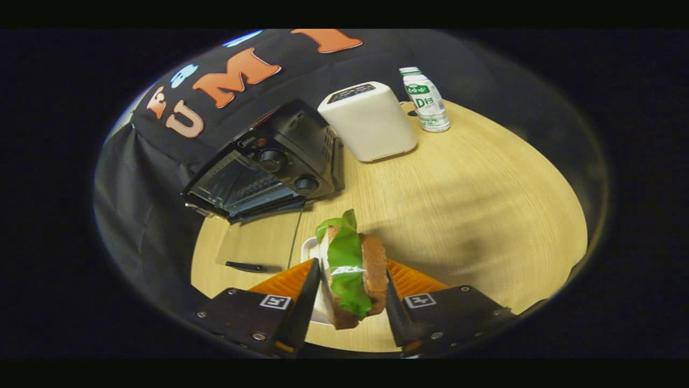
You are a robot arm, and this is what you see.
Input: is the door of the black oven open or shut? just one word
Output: shut
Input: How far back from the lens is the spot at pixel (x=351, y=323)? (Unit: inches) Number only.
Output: 3.6
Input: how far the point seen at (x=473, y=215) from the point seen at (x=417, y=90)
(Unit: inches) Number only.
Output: 11.7
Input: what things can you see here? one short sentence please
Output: there's a black toaster oven, a white toaster, a white and green bottle, a sandwich with lettuce, a black pen-like item and some letters on a dark cloth.
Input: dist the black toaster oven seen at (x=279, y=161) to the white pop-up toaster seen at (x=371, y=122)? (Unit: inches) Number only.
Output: 6.4
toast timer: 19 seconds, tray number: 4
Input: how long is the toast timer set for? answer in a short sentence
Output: the toast timer is set for 19 seconds.
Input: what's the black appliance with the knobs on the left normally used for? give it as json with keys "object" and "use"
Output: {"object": "toaster oven", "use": "toasting, baking or heating food"}
